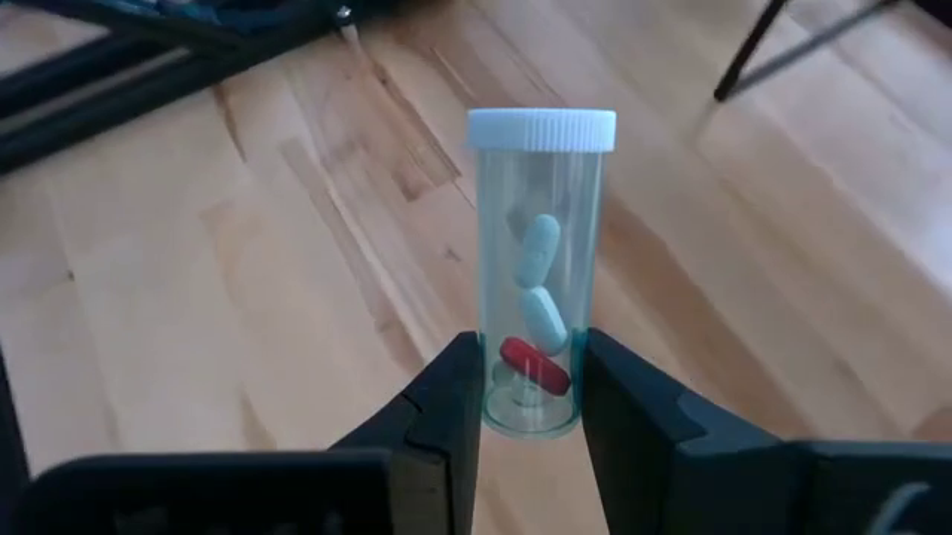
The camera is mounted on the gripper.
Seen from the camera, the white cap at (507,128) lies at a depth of 0.085 metres.
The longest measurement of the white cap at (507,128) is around 0.027 metres.
